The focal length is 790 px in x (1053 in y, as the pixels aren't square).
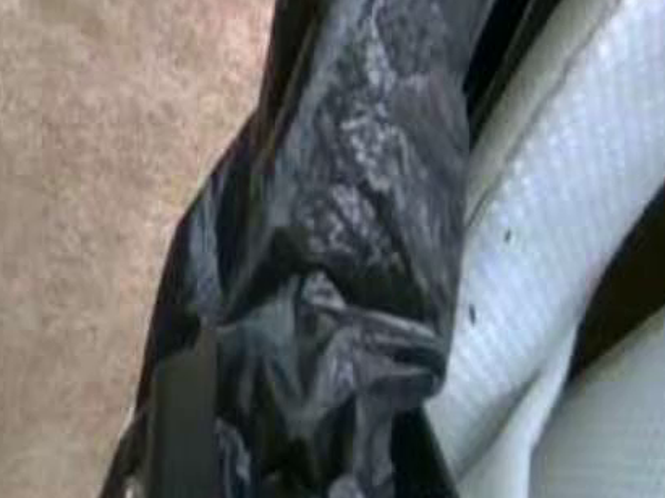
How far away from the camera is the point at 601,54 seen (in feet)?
0.550

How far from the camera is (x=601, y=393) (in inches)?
8.03

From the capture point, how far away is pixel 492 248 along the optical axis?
178mm

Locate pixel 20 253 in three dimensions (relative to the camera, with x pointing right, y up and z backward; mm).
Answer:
(-162, -1, -394)

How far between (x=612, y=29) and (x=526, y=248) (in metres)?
0.037

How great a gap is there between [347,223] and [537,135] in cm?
6.7

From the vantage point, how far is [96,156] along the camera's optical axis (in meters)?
0.432

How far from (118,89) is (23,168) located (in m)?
0.070

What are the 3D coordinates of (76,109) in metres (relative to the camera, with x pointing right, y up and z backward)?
(-0.145, 0.060, -0.440)

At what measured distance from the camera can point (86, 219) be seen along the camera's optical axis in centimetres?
41.5

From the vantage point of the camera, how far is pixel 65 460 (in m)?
0.363

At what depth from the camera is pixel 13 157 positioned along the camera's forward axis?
1.357 feet

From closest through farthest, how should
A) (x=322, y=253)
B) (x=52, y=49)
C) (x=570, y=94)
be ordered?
(x=322, y=253), (x=570, y=94), (x=52, y=49)

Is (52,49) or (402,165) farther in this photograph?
(52,49)

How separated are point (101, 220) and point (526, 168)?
11.56 inches

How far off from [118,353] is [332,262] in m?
0.299

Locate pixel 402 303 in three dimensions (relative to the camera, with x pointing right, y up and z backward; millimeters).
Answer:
(10, -6, -120)

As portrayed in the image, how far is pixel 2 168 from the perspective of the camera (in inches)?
16.09

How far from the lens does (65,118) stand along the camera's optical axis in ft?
1.424

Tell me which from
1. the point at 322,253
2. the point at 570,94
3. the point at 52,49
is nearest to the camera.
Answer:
the point at 322,253

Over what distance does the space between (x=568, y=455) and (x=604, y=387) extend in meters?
0.015

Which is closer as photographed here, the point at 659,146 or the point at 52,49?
the point at 659,146
